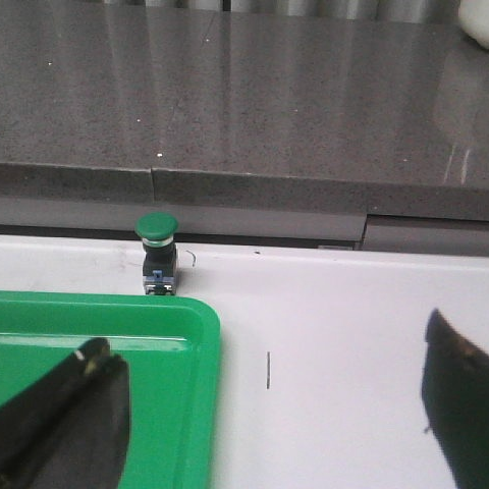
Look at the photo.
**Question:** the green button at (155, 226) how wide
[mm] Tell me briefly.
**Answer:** It measures about 37mm.

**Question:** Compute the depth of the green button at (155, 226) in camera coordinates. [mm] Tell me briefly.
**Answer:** I'd estimate 455mm.

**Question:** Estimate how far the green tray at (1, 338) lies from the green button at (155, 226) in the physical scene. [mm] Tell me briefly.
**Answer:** It comes to 161mm.

